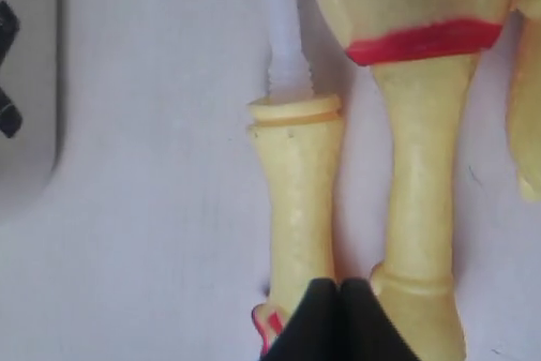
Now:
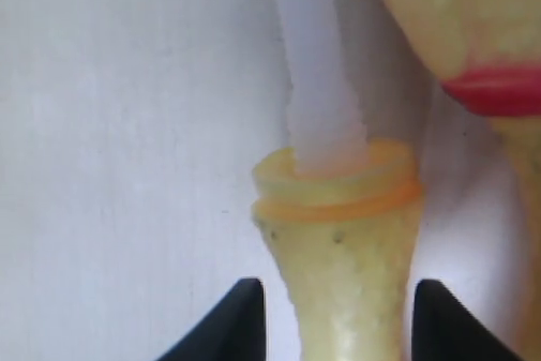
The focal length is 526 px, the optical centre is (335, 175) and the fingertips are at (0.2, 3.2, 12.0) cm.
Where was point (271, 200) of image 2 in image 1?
[256, 119]
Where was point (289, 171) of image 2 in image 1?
[267, 102]
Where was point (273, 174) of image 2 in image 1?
[258, 103]
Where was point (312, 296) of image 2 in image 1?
[276, 170]
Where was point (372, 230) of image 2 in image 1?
[310, 131]
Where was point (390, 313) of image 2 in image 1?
[321, 185]
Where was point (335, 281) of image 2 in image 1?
[288, 160]
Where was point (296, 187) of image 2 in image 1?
[270, 109]
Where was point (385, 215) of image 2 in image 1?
[317, 124]
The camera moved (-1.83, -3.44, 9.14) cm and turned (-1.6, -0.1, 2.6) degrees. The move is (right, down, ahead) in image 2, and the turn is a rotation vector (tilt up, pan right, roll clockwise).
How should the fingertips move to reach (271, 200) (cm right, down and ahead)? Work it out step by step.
Same point in image 1: (256, 119)
Lens distortion: small
Without the rotation = (256, 119) rotated by (1.6, 0.1, -2.6) degrees = (254, 108)
Shift in y = 108 - 200 = -92 px
Pixels from centre = 108 - 175 = -67 px
Depth = (focal length * move down - pixels from centre * move ahead) / shift = (526 * (-3.44) - (-67) * 9.14) / (-92) = (-1809.44 - (-612.38)) / (-92) = -1197.06 / (-92) = 13.0 cm
Right of the camera = (x - centre x) * depth / focal length = (271 - 335) * 13.0 / 526 = -1.6 cm
Down from the camera = (y - centre y) * depth / focal length = (200 - 175) * 13.0 / 526 = 0.6 cm
Offset = (right, down, depth) - fingertips = (-1.6, 0.6, 13.0) - (0.2, 3.2, 12.0) = (-1.8, -2.6, 1.0) cm
Between the fingers? no
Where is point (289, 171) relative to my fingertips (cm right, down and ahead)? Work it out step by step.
Same point in image 1: (267, 102)
Lens distortion: small
Without the rotation = (267, 102) rotated by (1.6, 0.1, -2.6) degrees = (264, 90)
Shift in y = 90 - 171 = -81 px
Pixels from centre = 90 - 175 = -85 px
Depth = (focal length * move down - pixels from centre * move ahead) / shift = (526 * (-3.44) - (-85) * 9.14) / (-81) = (-1809.44 - (-776.9)) / (-81) = -1032.54 / (-81) = 12.7 cm
Right of the camera = (x - centre x) * depth / focal length = (289 - 335) * 12.7 / 526 = -1.1 cm
Down from the camera = (y - centre y) * depth / focal length = (171 - 175) * 12.7 / 526 = -0.1 cm
Offset = (right, down, depth) - fingertips = (-1.1, -0.1, 12.7) - (0.2, 3.2, 12.0) = (-1.3, -3.3, 0.7) cm
Between the fingers? no
